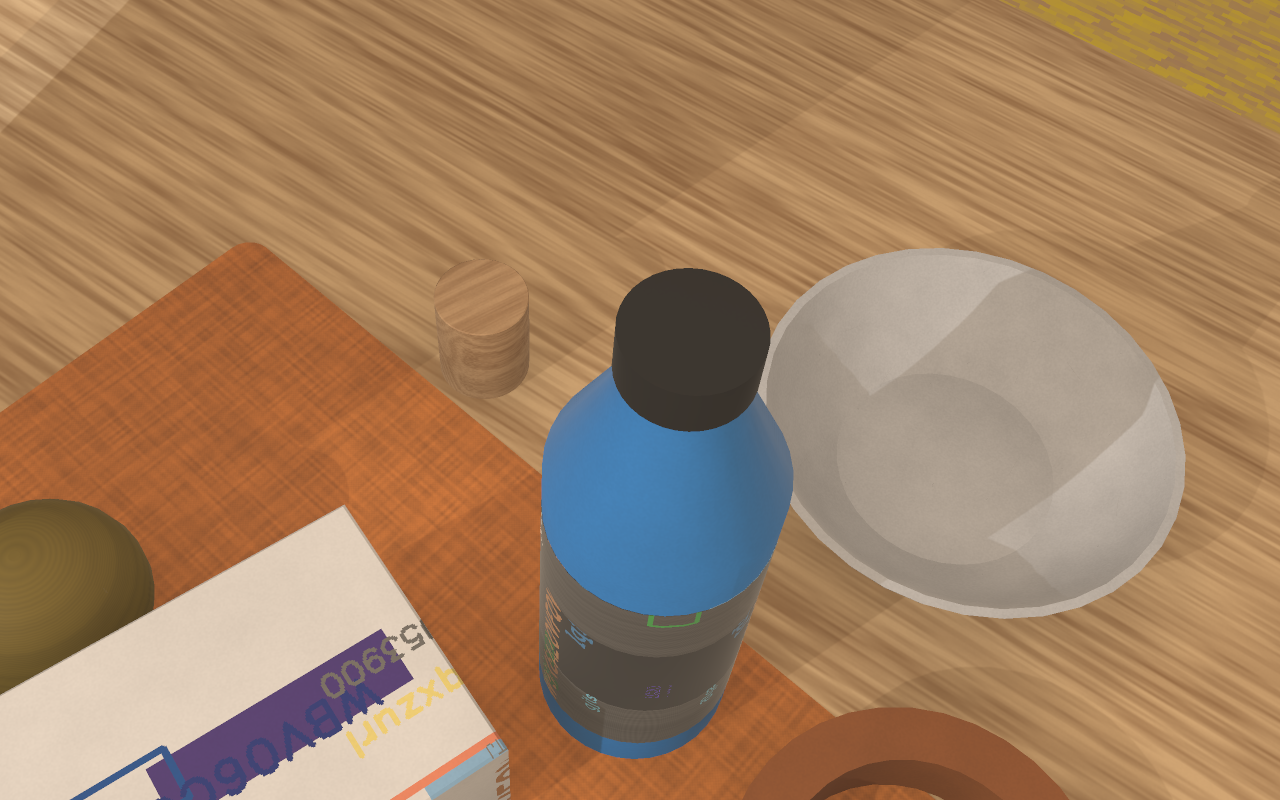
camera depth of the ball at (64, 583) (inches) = 14
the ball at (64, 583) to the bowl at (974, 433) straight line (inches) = 11
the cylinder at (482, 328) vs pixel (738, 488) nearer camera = pixel (738, 488)
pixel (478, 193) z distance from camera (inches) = 20
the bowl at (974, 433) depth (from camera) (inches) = 18
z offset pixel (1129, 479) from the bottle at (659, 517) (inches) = 6
